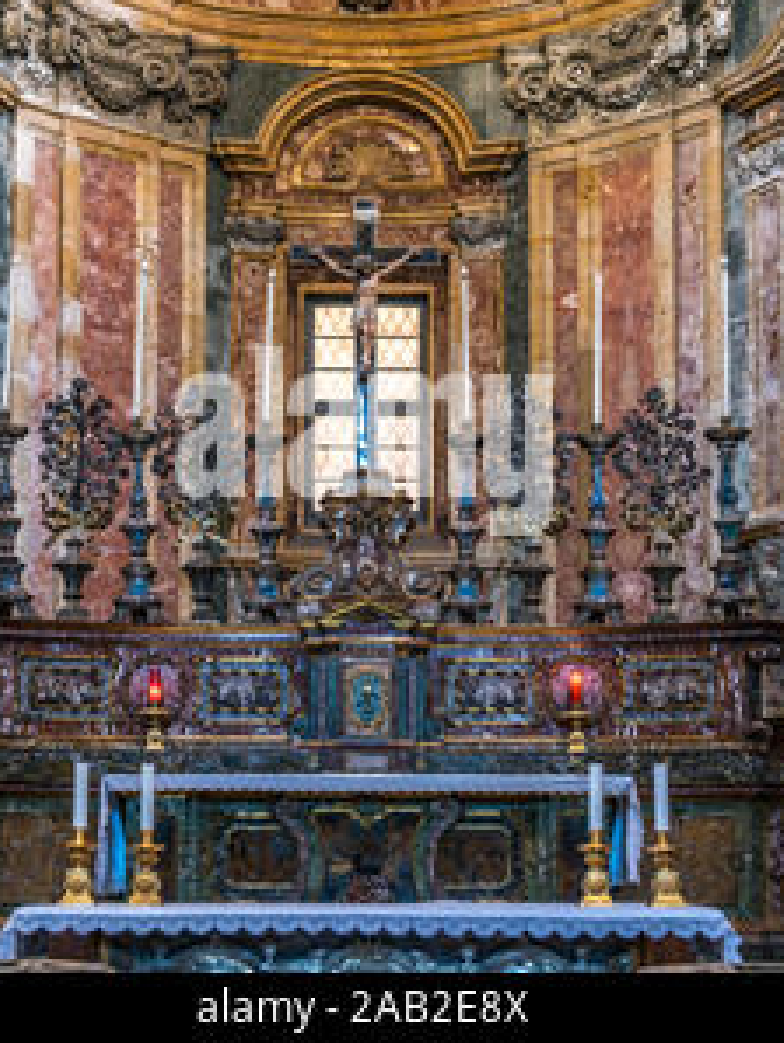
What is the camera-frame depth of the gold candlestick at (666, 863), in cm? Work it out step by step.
Opposite edges: (668, 831), (668, 906)
Physical size across the line of sight ~ 28.8 cm
Apparent size = 906 - 831 = 75 px
Focal length ~ 2370 px
Depth = focal length * physical size / apparent size = 2370 * 28.8 / 75 = 910.1 cm
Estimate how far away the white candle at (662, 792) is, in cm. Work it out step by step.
Opposite edges: (662, 761), (661, 831)
Physical size across the line of sight ~ 26.4 cm
Apparent size = sqrt((662 - 661)**2 + (831 - 761)**2) = 70 px
Depth = focal length * physical size / apparent size = 2370 * 26.4 / 70 = 893.8 cm
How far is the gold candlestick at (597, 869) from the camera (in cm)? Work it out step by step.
Opposite edges: (597, 831), (597, 906)
Physical size across the line of sight ~ 28.8 cm
Apparent size = 906 - 831 = 75 px
Depth = focal length * physical size / apparent size = 2370 * 28.8 / 75 = 910.1 cm
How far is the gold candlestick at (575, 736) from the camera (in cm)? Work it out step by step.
Opposite edges: (576, 702), (576, 763)
Physical size across the line of sight ~ 28.7 cm
Apparent size = 763 - 702 = 61 px
Depth = focal length * physical size / apparent size = 2370 * 28.7 / 61 = 1115.1 cm
